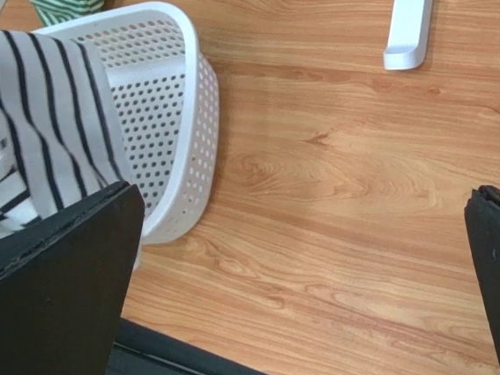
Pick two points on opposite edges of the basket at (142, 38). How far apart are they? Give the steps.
Real size: about 22.1 cm
Edges: (107, 12), (204, 209)
Size in pixels = sqrt((204 - 107)^2 + (209 - 12)^2) = 220 px
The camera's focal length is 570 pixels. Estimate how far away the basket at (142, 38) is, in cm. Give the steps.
Depth = focal length * real size / size in pixels = 570 * 22.1 / 220 = 57.3 cm
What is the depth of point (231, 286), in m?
0.504
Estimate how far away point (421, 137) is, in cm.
47.9
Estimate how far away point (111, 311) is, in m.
0.129
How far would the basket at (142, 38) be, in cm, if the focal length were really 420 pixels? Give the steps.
Depth = focal length * real size / size in pixels = 420 * 22.1 / 220 = 42.2 cm
